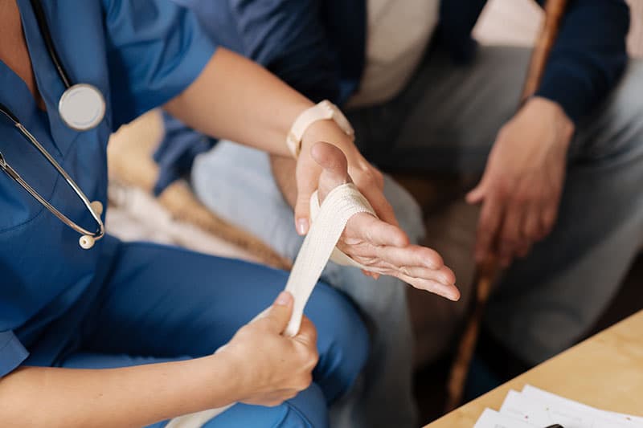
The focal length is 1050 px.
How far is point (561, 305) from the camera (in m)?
1.542
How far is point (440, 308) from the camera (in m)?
1.500
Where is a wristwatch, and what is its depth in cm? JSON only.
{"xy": [313, 117], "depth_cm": 108.1}
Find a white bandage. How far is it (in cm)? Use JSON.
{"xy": [309, 265], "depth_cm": 96.3}
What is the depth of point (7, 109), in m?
0.912
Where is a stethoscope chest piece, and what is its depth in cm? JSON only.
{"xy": [82, 107], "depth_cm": 97.4}
